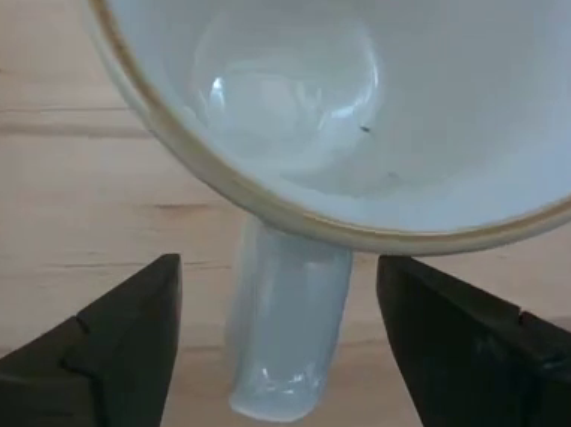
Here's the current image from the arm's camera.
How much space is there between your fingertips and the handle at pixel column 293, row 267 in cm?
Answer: 2.9 cm
